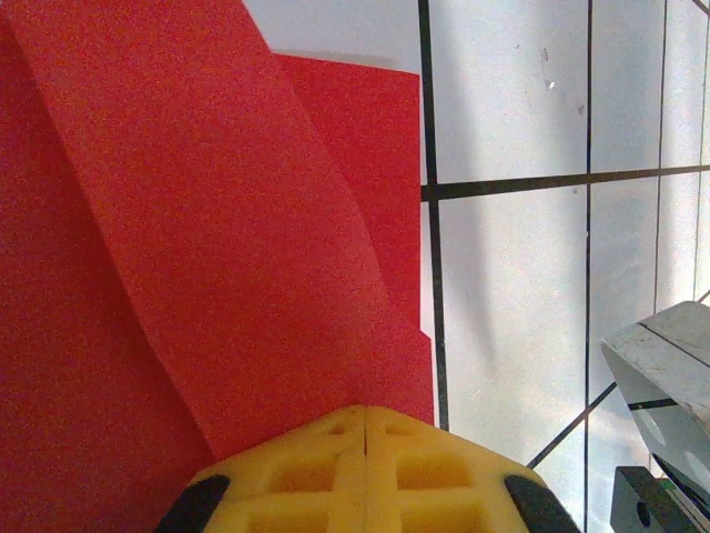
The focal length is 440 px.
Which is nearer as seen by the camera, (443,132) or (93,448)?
(93,448)

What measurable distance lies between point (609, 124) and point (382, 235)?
14.7 cm

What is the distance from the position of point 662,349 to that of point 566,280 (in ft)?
0.246

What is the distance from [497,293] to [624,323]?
4.90 inches

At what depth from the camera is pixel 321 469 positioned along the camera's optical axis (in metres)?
0.071

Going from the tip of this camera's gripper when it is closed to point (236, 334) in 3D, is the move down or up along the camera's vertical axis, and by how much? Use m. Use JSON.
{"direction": "up", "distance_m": 0.023}

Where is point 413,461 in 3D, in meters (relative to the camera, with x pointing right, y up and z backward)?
(0.010, -0.031, -0.072)

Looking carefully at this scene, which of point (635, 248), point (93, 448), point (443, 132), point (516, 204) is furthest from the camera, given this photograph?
point (635, 248)

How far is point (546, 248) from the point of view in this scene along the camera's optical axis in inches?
6.01

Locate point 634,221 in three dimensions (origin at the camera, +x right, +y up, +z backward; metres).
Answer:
(0.139, 0.024, -0.215)

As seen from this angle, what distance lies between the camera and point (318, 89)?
0.079 metres

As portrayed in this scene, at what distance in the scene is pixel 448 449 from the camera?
0.072m

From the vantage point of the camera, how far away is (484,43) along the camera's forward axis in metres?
0.119

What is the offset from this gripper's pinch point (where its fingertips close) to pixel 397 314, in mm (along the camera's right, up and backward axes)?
(8, 24, -2)

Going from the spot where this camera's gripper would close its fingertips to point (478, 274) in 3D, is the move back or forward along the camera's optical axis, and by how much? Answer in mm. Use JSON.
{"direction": "forward", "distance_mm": 32}

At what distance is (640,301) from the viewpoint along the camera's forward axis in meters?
0.232

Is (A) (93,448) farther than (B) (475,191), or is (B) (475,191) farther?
(B) (475,191)

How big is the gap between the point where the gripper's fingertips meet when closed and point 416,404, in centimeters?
1.6

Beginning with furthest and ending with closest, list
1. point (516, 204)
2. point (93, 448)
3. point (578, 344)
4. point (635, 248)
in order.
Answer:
point (635, 248)
point (578, 344)
point (516, 204)
point (93, 448)

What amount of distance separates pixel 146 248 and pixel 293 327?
28 mm

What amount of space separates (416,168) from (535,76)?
0.230ft

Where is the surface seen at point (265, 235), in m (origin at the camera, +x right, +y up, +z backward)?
(-0.014, 0.005, -0.072)

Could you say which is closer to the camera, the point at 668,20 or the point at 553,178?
the point at 553,178

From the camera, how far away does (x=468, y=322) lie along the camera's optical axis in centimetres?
12.4

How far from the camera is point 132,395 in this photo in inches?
2.52

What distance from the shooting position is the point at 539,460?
0.162 m
